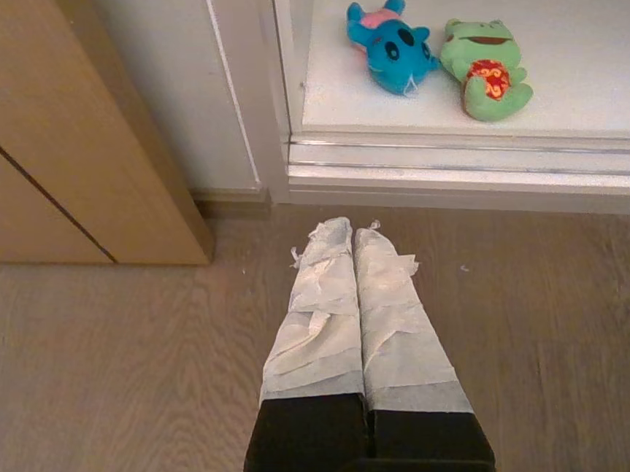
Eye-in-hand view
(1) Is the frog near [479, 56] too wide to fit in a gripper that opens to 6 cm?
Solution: yes
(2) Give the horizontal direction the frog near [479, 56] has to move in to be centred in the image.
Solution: left
